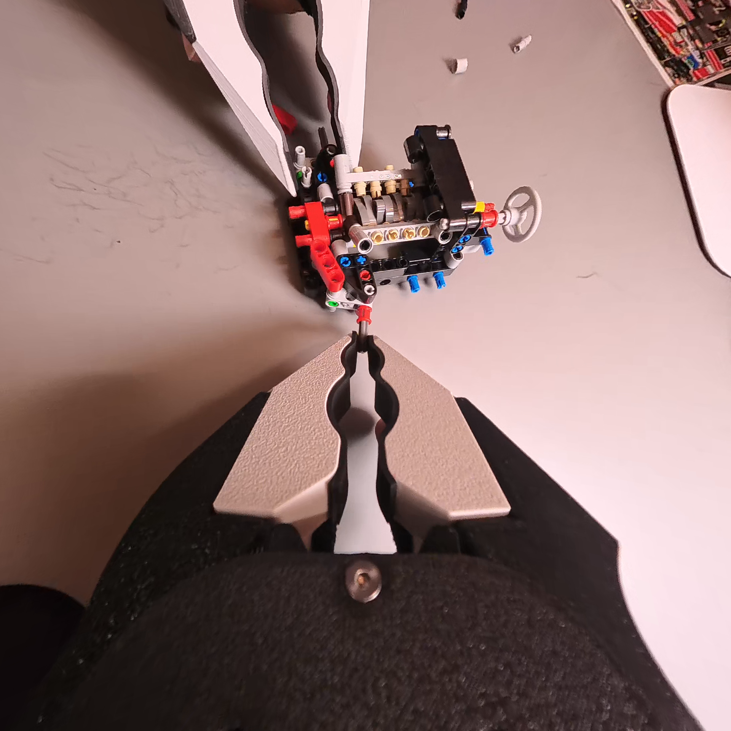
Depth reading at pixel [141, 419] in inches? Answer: 5.7
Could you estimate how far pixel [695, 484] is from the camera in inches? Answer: 7.5
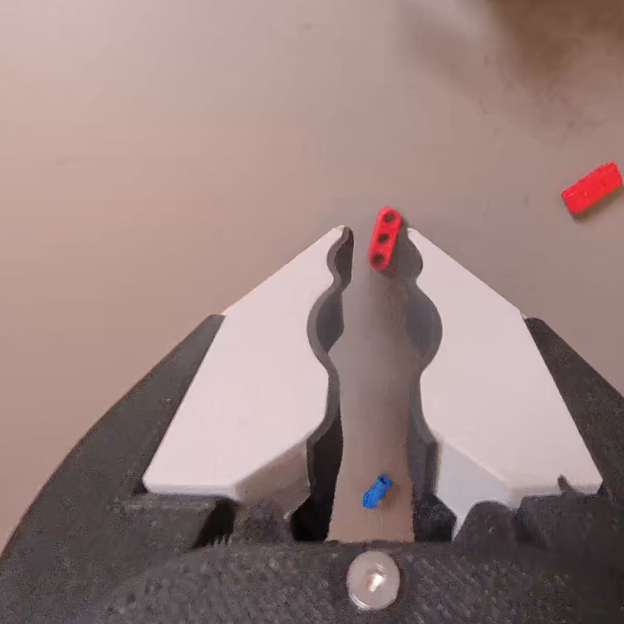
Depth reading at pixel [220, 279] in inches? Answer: 6.9
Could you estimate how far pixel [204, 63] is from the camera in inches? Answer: 5.8
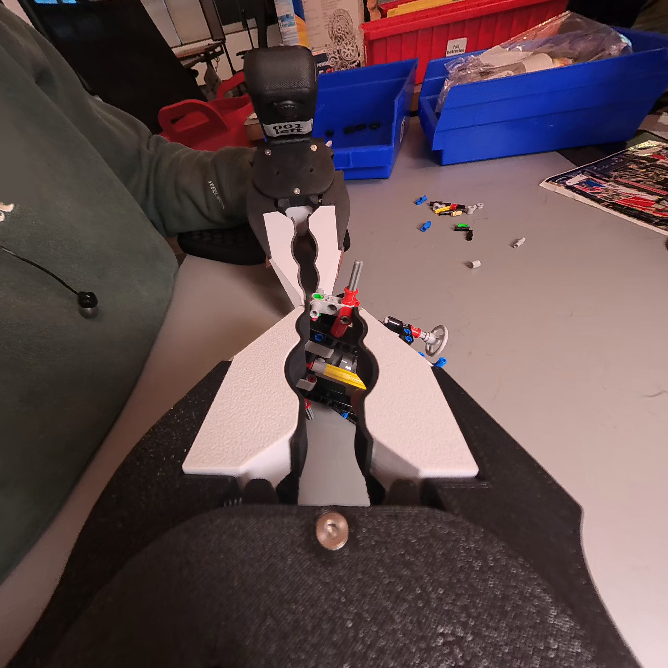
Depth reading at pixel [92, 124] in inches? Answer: 12.2
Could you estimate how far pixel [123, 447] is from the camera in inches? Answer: 8.9
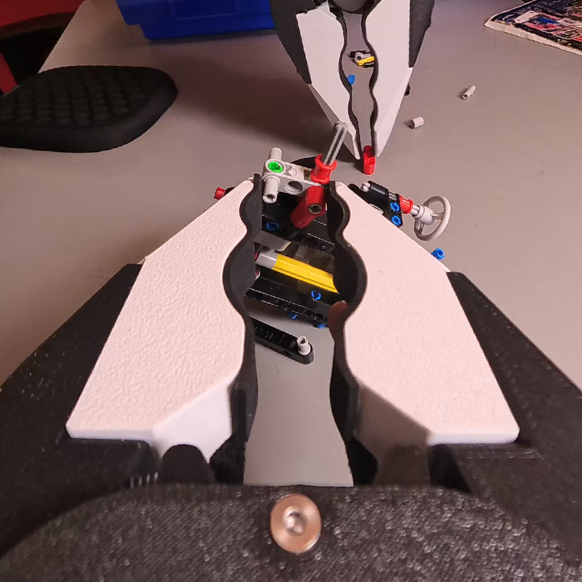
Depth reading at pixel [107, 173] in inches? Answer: 13.1
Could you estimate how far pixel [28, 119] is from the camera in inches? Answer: 14.3
